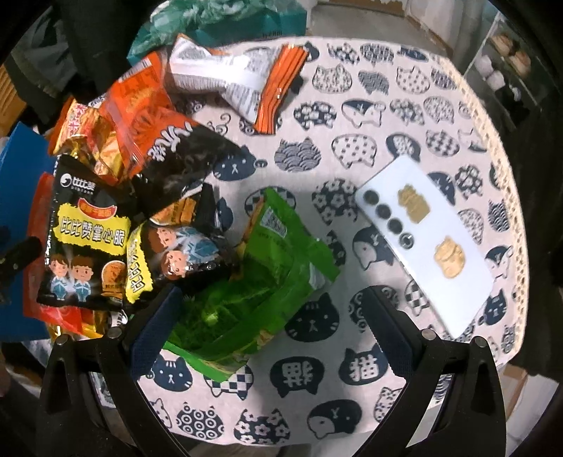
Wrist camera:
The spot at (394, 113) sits 17.5 centimetres from the camera.
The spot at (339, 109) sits 18.4 centimetres from the camera.
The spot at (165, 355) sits 14.3 centimetres from the camera.
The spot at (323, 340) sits 14.0 centimetres from the camera.
